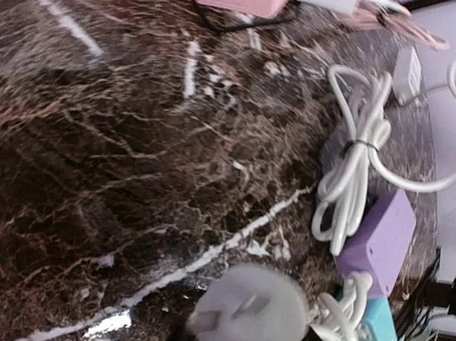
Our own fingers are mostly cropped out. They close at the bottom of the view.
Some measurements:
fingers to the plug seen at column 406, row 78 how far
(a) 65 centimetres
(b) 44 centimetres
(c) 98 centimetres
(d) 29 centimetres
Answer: (b) 44 centimetres
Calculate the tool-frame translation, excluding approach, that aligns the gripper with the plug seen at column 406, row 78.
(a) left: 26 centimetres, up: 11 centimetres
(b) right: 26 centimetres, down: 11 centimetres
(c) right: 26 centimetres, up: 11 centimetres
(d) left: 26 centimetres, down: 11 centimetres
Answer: (c) right: 26 centimetres, up: 11 centimetres
